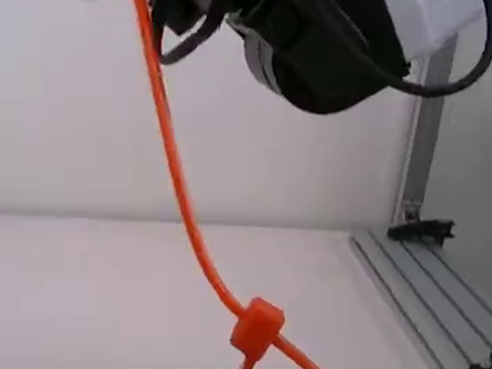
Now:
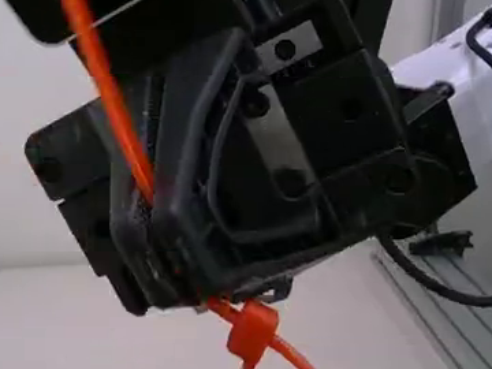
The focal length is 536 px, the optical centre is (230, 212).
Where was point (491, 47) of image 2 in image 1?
moved
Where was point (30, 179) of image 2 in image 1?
[2, 118]
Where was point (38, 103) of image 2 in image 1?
[19, 37]
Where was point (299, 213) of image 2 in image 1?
moved
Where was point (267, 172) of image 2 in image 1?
moved
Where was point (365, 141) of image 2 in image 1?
moved
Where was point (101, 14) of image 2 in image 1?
moved
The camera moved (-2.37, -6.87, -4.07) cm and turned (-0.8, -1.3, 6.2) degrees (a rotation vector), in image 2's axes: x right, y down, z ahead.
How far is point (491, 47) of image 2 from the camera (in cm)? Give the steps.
Match in image 1: it moved, so can't triangulate
Depth ≈ 27.0 cm
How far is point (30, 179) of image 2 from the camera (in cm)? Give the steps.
Match in image 1: (2, 118)
Lens distortion: small
Without the rotation = (2, 118) rotated by (0.8, 1.3, -6.2) degrees = (7, 136)
Disparity in y = 136 - 179 = -43 px
Pixels from centre = 136 - 212 = -76 px
Depth = (focal length * move down - pixels from centre * move ahead) / disparity = (536 * (-6.87) - (-76) * (-4.07)) / (-43) = (-3682.32 - 309.32) / (-43) = -3991.64 / (-43) = 92.8 cm
